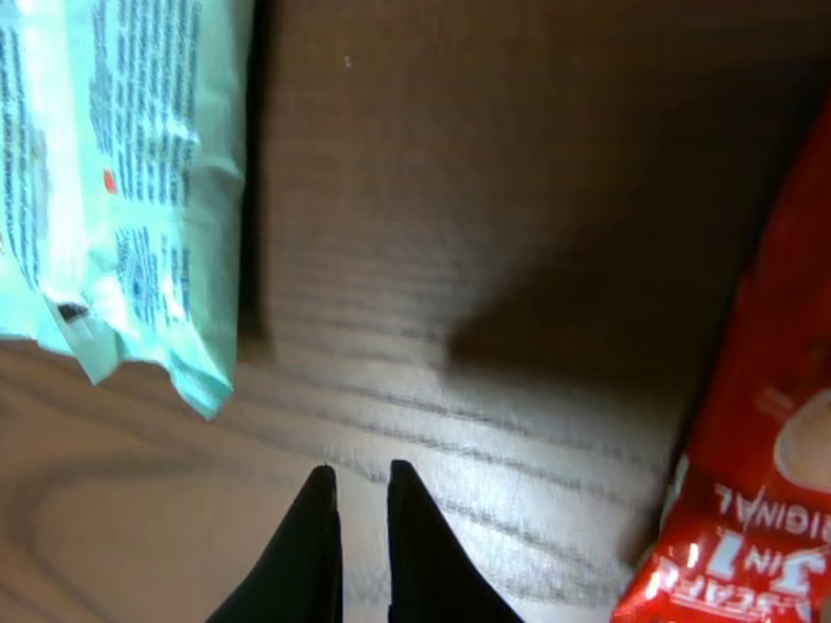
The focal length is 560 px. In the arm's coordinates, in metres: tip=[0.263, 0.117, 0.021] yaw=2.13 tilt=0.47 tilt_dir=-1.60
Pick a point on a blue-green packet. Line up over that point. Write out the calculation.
Blue-green packet: at (106, 78)
Spot straight below the gripper: (414, 437)
Error right in the picture ≈ -0.061 m
Error up in the picture ≈ 0.077 m
Picture right, in the arm's axes = (cos(yaw), sin(yaw)) = (cos(2.13), sin(2.13)) = (-0.531, 0.848)
Picture up, in the arm's axes = (-sin(yaw), cos(yaw)) = (-0.848, -0.531)
Move = error right · picture right + error up · picture up = -0.061 · (-0.531, 0.848) + 0.077 · (-0.848, -0.531) = (-0.033, -0.093) m
Goal = tip + move = (0.263, 0.117) + (-0.033, -0.093) = (0.230, 0.024) m
Distance to move = √((-0.033)² + (-0.093)²) = 0.099 m
Lined up already (within 0.02 m)? 0.099 ≥ 0.02, so no
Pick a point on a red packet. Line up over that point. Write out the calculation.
Red packet: at (795, 464)
Spot straight below the gripper: (414, 437)
Error right in the picture ≈ 0.066 m
Error up in the picture ≈ 0.012 m, ignoring height (the point only appears below the landing spot because of the viewpoint)
Picture right, in the arm's axes = (cos(yaw), sin(yaw)) = (cos(2.13), sin(2.13)) = (-0.531, 0.848)
Picture up, in the arm's axes = (-sin(yaw), cos(yaw)) = (-0.848, -0.531)
Move = error right · picture right + error up · picture up = 0.066 · (-0.531, 0.848) + 0.012 · (-0.848, -0.531) = (-0.045, 0.050) m
Goal = tip + move = (0.263, 0.117) + (-0.045, 0.050) = (0.218, 0.167) m
Distance to move = √((-0.045)² + 0.050²) = 0.067 m
Lined up already (within 0.02 m)? 0.067 ≥ 0.02, so no
